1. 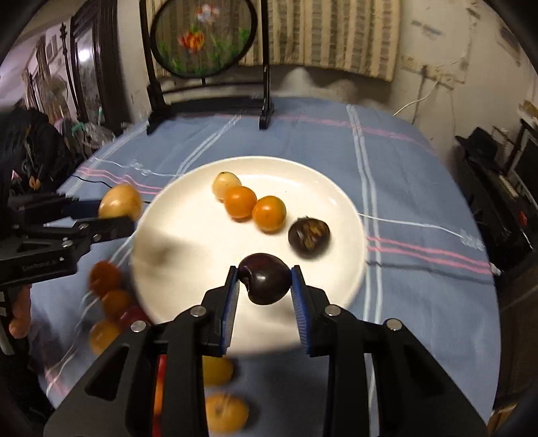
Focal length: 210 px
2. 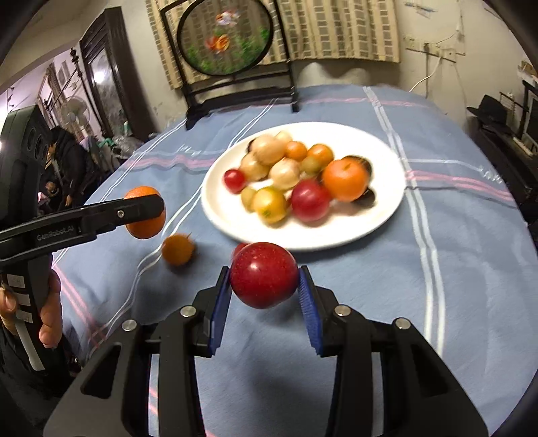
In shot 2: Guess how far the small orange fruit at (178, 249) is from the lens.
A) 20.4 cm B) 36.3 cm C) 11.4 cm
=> A
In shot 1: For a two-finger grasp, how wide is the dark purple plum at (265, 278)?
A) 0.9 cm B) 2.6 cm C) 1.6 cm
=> B
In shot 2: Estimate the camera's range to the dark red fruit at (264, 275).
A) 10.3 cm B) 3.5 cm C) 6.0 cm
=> A
